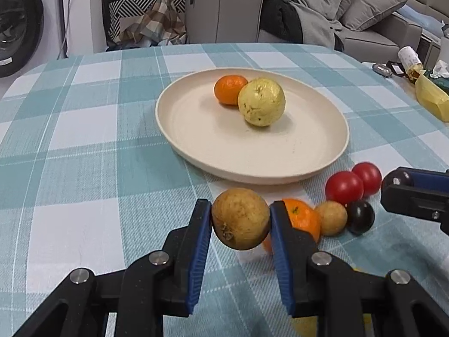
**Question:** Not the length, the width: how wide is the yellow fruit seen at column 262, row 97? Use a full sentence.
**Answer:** The true width of the yellow fruit seen at column 262, row 97 is 4.8 cm.

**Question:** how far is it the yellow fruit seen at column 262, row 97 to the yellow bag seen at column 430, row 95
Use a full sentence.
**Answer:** The direct distance between the yellow fruit seen at column 262, row 97 and the yellow bag seen at column 430, row 95 works out to 59.5 cm.

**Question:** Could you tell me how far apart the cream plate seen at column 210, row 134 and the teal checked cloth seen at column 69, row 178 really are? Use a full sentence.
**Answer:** In the real scene, the cream plate seen at column 210, row 134 and the teal checked cloth seen at column 69, row 178 are separated by 14.1 cm, point to point.

